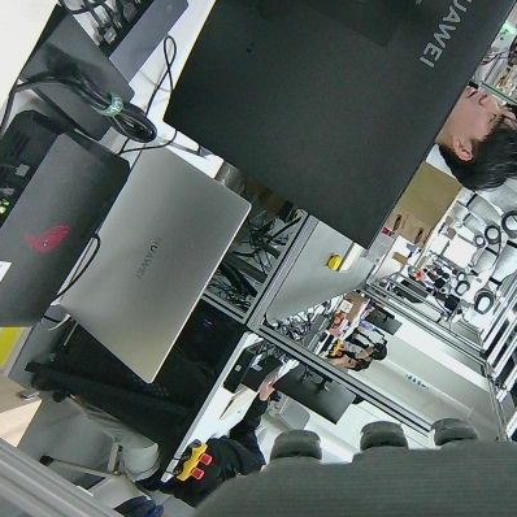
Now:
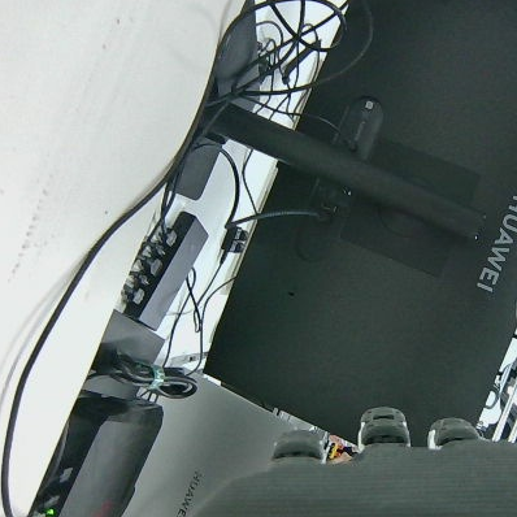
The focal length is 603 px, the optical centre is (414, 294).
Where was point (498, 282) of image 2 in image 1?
[440, 57]
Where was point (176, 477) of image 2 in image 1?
[139, 240]
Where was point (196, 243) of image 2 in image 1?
[174, 6]
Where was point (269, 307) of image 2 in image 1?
[228, 62]
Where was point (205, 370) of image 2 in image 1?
[166, 119]
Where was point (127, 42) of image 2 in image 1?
out of view
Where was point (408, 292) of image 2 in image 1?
[355, 60]
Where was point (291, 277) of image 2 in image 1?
[251, 35]
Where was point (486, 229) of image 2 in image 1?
[436, 5]
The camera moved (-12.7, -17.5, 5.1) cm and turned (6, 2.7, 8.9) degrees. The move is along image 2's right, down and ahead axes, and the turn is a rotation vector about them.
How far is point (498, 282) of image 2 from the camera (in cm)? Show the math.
Match in image 1: (440, 57)
Lens distortion: small
Corrected for the turn = (440, 57) rotated by (-6, -2.7, -8.9) degrees = (380, 128)
Parallax in y = 128 - 282 = -154 px
Pixels from centre = 128 - 294 = -166 px
Depth = (focal length * move down - pixels from centre * move ahead) / parallax = (603 * (-17.5) - (-166) * 5.1) / (-154) = (-10552.5 - (-846.6)) / (-154) = -9705.9 / (-154) = 63.0 cm
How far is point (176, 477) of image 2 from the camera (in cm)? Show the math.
Match in image 1: (139, 240)
Lens distortion: small
Corrected for the turn = (139, 240) rotated by (-6, -2.7, -8.9) degrees = (104, 349)
Parallax in y = 349 - 477 = -128 px
Pixels from centre = 349 - 294 = 55 px
Depth = (focal length * move down - pixels from centre * move ahead) / parallax = (603 * (-17.5) - 55 * 5.1) / (-128) = (-10552.5 - 280.5) / (-128) = -10833 / (-128) = 84.6 cm
